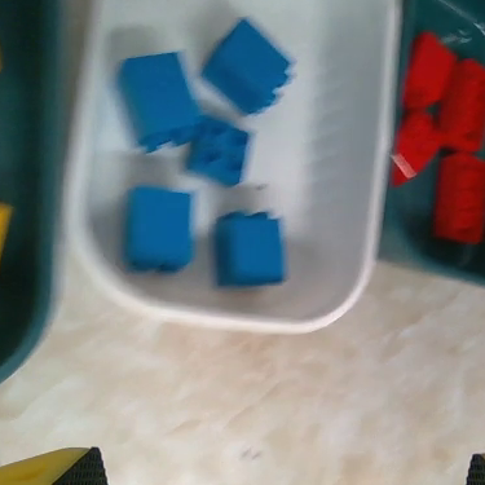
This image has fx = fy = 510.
Question: the blue lego at 163,110, width
No need to be exact. Don't use digits.
Answer: Three centimetres.

Question: is the small blue brick at 217,157 over 5 centimetres wide
Return a boolean.
Answer: False

Question: Of the two, the red lego at 462,195 and the white container, which one is farther back?
Answer: The red lego.

Question: From this vantage point, how far off is the small blue brick at 217,157? No need to be exact. Don't use digits.
Answer: Twenty-nine centimetres.

Question: Give me the range from the camera to the blue lego at 163,110. No need to be exact. Don't use digits.
Answer: Twenty-six centimetres.

